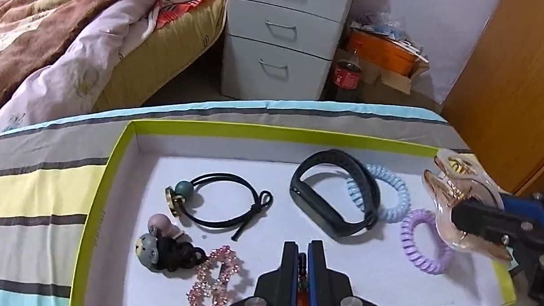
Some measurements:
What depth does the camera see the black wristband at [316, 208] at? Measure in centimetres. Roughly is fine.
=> 18 centimetres.
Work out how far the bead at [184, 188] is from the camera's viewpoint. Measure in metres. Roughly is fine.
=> 0.17 metres.
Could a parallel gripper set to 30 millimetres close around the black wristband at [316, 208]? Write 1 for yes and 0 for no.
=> 0
